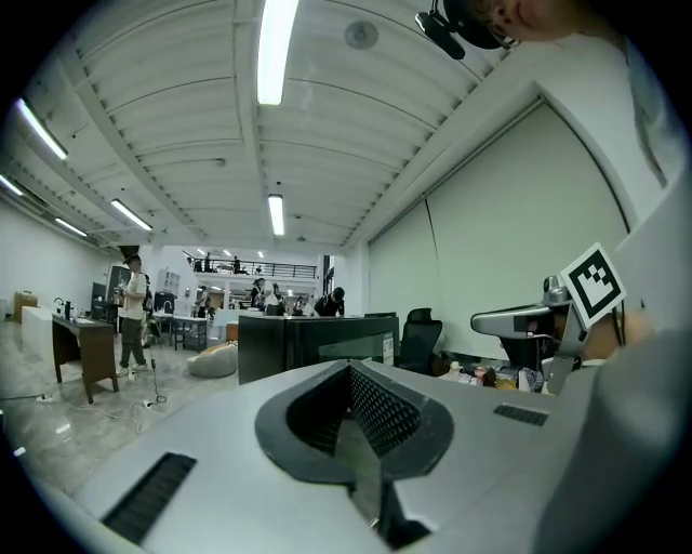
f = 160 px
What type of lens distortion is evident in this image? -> Wide-angle fisheye distortion
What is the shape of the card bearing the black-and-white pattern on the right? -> The card is square.
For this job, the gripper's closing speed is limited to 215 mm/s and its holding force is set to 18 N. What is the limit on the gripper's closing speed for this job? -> The gripper's closing speed is limited to 215 mm/s.
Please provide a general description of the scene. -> The photo shows a large indoor workspace with a white ceiling, long light fixtures and a shiny floor. Several people are standing or working among desks and equipment, and a railing is visible in the background. A grey gripper fills the foreground, and part of a person's face appears at the upper right.
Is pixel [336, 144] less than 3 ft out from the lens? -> no
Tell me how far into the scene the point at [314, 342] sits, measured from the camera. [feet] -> Roughly 0.9 ft from the viewpoint.
